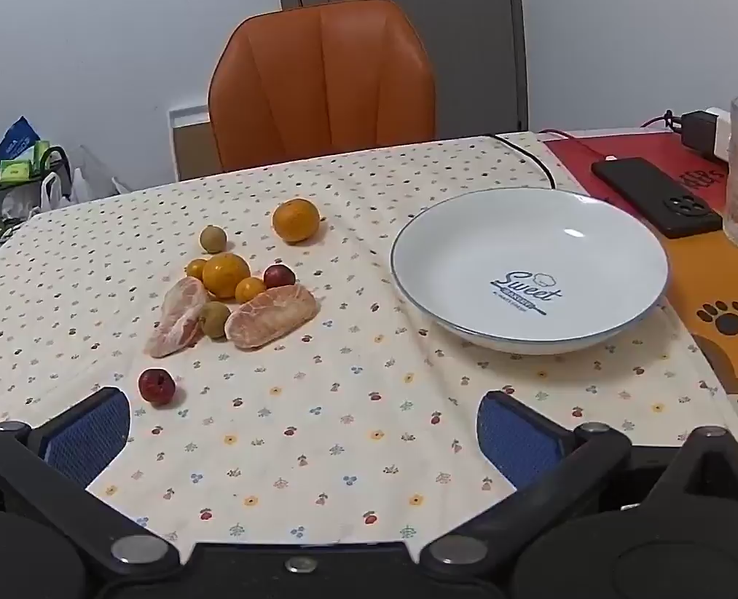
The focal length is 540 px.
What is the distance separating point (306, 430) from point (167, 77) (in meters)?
1.95

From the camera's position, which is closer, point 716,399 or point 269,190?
point 716,399

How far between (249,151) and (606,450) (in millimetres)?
1138

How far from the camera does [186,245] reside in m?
0.54

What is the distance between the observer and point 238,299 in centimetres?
42.6

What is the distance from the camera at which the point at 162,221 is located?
602 mm

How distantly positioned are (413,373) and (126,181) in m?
2.09

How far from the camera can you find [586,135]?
26.63 inches

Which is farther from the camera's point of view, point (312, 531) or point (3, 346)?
point (3, 346)

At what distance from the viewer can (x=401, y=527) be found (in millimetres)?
262

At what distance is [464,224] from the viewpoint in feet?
1.51

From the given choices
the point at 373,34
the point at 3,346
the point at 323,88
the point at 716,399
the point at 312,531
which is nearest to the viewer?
the point at 312,531

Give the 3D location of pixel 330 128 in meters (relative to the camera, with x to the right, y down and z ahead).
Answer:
(-0.082, -0.380, 1.167)

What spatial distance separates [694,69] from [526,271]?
0.88 meters

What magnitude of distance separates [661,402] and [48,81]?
230.6 centimetres

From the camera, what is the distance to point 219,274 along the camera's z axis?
0.44 meters

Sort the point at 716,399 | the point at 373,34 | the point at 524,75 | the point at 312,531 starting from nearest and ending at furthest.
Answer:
1. the point at 312,531
2. the point at 716,399
3. the point at 373,34
4. the point at 524,75

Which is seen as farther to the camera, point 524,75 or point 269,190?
point 524,75

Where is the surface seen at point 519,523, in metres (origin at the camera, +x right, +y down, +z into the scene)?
(0.019, 0.028, 0.063)

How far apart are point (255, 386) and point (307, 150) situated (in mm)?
910

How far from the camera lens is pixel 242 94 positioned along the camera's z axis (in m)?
1.08

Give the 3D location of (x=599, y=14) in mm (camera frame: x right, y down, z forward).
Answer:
(666, -770, 1263)

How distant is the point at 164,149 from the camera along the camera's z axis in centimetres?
203.2
